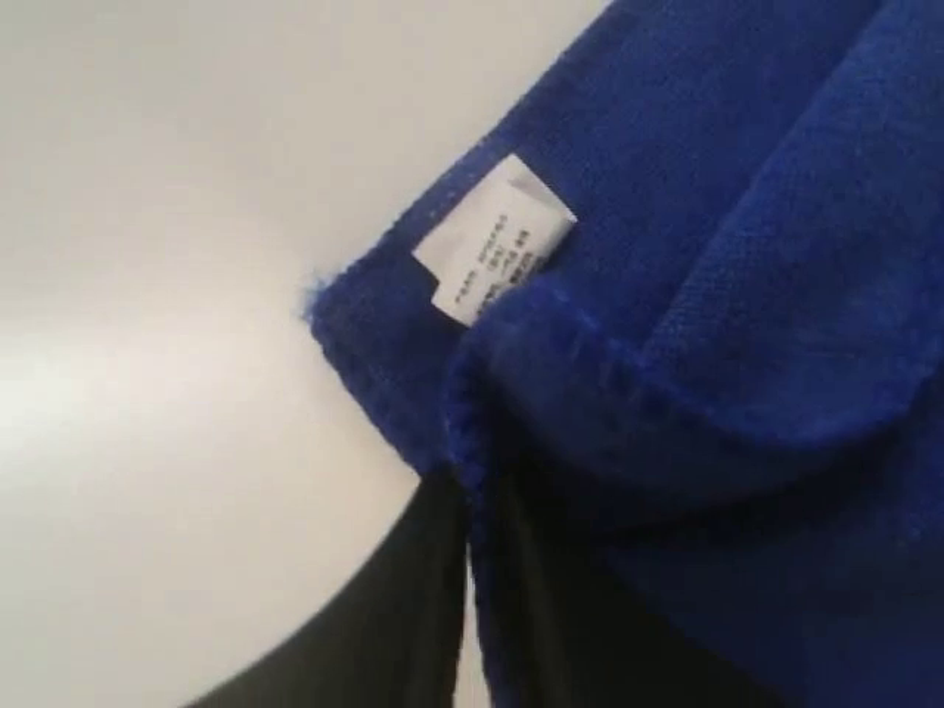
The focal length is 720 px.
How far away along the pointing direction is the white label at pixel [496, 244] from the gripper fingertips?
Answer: 26 millimetres ahead.
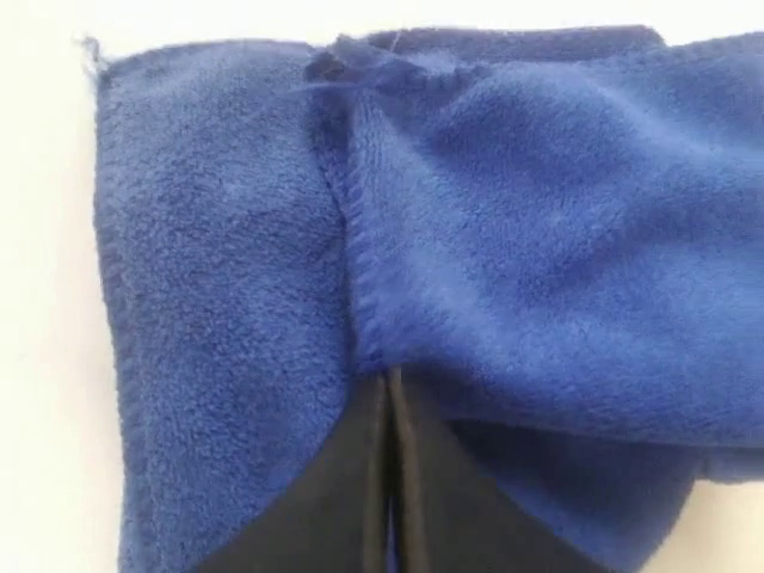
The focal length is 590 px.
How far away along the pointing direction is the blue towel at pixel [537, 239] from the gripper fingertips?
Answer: 30 millimetres ahead.
